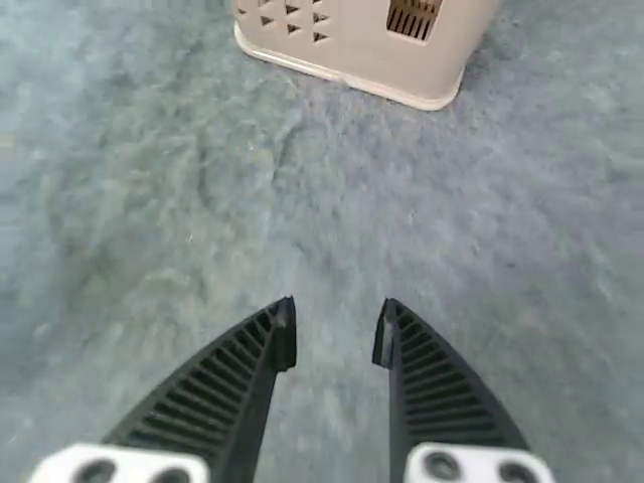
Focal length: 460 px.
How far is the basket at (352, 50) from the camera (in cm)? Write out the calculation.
Physical span ≈ 12.9 cm
Opposite edges: (248, 55), (470, 55)
Span in pixels = 470 - 248 = 222 px
Distance = focal length · physical span / span in pixels = 460 · 12.9 / 222 = 26.7 cm
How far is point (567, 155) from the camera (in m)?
0.263
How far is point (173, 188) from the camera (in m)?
0.261
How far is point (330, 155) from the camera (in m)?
0.264
